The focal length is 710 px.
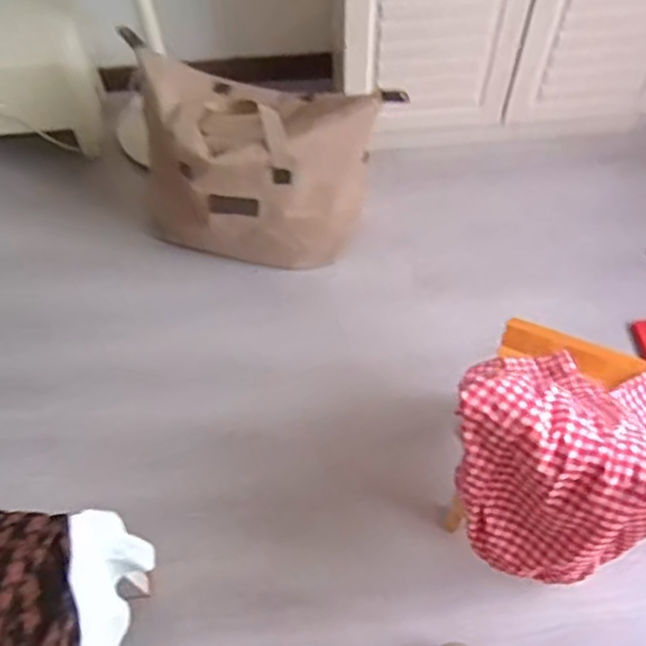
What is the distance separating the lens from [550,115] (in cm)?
174.7

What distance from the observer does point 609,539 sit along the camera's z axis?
89.5 centimetres

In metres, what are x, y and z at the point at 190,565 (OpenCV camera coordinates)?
(-0.250, 0.460, 1.332)

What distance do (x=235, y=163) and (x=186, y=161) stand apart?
93 millimetres

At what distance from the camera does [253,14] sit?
178.5 cm

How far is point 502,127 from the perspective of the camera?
5.710ft

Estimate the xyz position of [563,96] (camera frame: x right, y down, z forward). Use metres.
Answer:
(0.568, -0.532, 1.715)

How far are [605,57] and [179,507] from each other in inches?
53.71

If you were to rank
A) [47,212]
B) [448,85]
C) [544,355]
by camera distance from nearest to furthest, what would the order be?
[544,355] → [448,85] → [47,212]

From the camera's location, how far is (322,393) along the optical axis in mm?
1687

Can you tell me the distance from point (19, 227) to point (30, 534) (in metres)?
1.13

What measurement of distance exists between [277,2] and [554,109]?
0.71 meters

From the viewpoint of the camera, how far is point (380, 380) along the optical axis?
1.66 meters

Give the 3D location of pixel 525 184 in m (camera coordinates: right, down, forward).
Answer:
(0.482, -0.326, 1.714)

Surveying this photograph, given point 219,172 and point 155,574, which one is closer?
point 155,574

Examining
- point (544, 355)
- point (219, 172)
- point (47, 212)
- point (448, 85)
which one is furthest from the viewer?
point (47, 212)

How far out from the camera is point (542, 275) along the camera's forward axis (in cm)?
165.3

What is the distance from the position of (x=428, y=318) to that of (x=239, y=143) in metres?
0.57

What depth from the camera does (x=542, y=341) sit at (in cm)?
122.4

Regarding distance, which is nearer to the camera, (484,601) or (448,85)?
(484,601)

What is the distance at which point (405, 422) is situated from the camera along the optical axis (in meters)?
1.55

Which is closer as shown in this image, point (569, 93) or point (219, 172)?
point (219, 172)

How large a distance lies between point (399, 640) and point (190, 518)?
0.48 m
